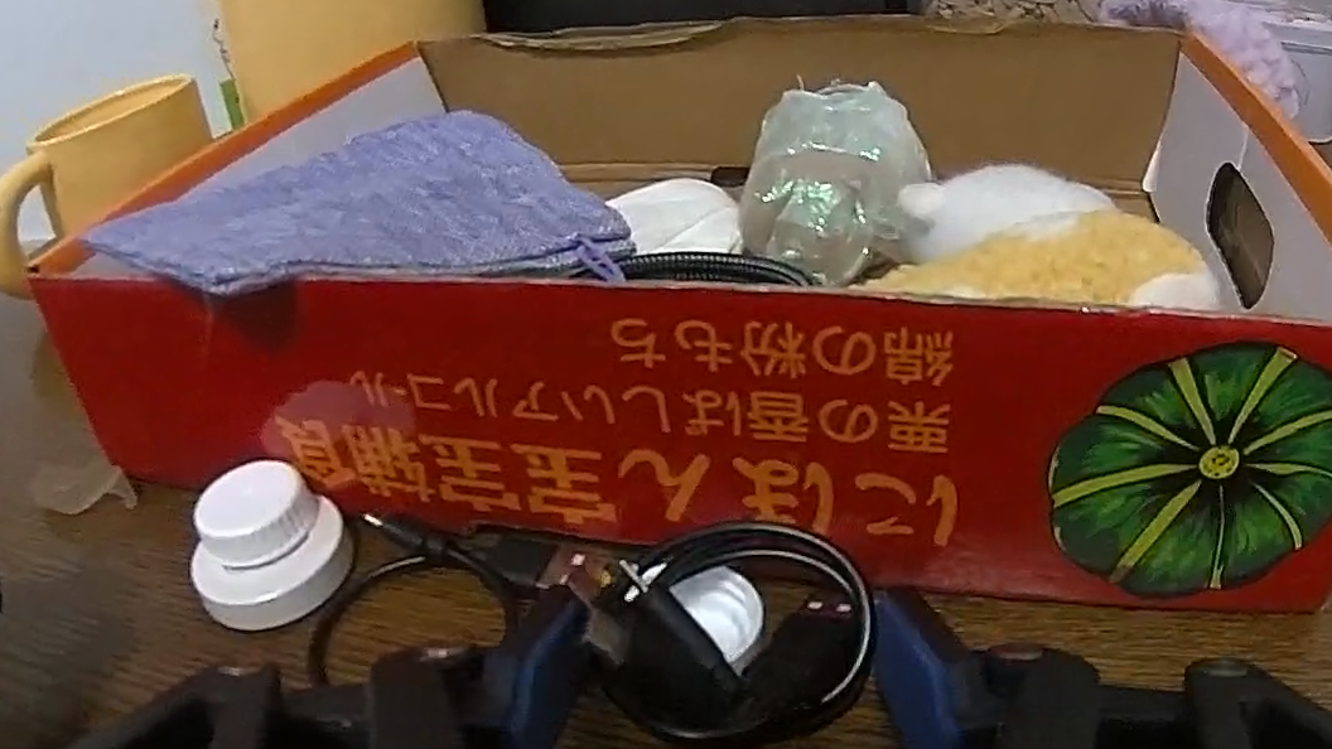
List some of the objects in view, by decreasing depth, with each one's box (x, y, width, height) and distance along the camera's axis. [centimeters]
- purple cloth: [85, 112, 547, 183]; 25.6 cm
- yellow white plush toy: [868, 165, 354, 145]; 22.5 cm
- white plastic bottle cap: [192, 462, 160, 168]; 19.4 cm
- white plastic bottle cap: [672, 567, 94, 104]; 16.5 cm

